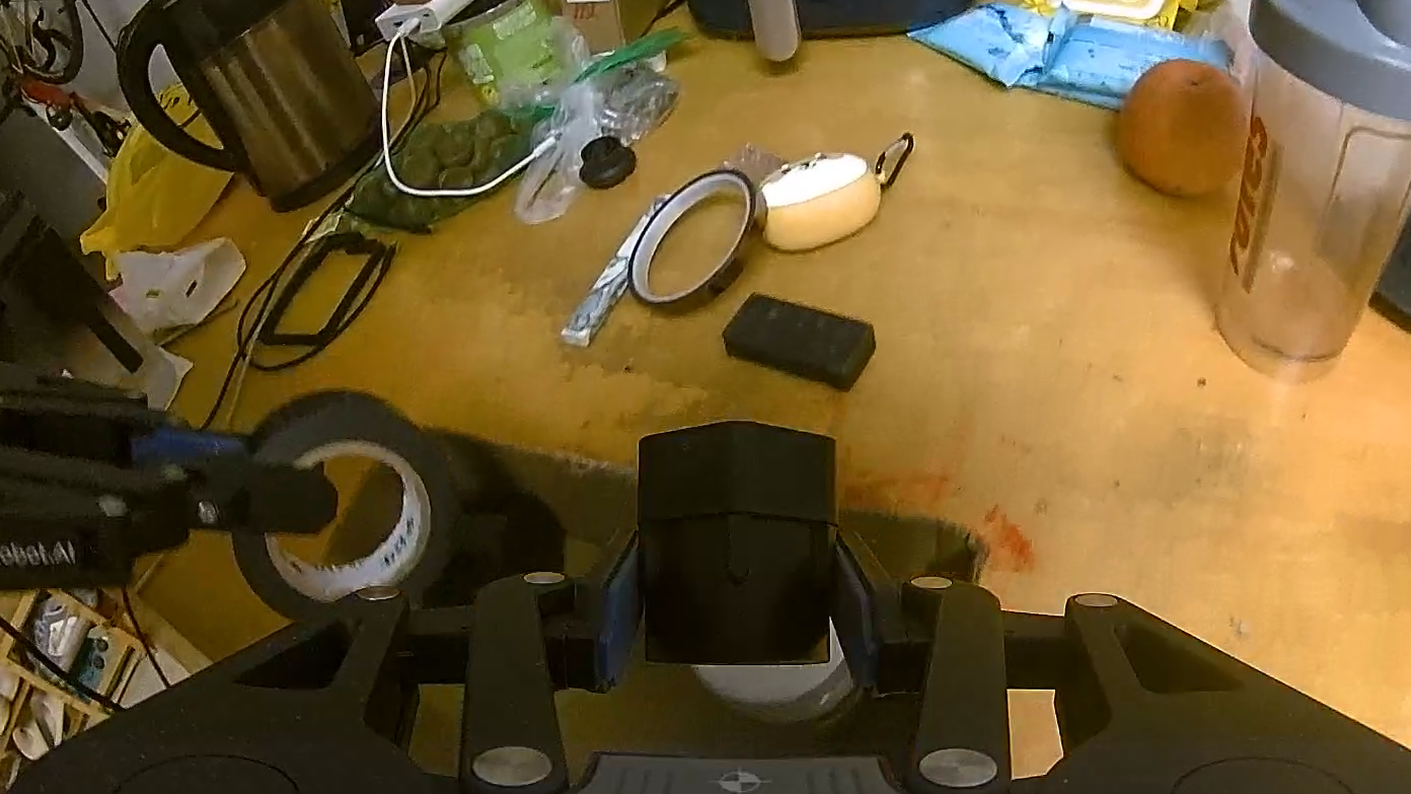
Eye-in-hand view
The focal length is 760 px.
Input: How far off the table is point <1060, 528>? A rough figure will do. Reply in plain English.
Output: Measured up from the table, point <1060, 528> is at 0 mm.
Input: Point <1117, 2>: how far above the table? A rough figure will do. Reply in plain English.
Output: Measured up from the table, point <1117, 2> is at 40 mm.
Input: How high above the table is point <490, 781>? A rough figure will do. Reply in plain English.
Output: Relative to the table, the height of point <490, 781> is 223 mm.
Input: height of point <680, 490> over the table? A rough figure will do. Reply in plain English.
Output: Relative to the table, the height of point <680, 490> is 173 mm.
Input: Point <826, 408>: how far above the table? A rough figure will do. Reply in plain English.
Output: Point <826, 408> is 0 mm above the table.
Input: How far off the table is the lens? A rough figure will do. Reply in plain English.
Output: The camera is 278 mm above the table.
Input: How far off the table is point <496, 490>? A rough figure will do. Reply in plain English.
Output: Relative to the table, the height of point <496, 490> is 55 mm.
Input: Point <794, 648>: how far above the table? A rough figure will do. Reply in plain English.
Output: Point <794, 648> is 159 mm above the table.
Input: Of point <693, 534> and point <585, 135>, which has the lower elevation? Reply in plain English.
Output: The one that's lower is point <585, 135>.
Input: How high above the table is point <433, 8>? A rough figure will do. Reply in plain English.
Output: Measured up from the table, point <433, 8> is at 135 mm.
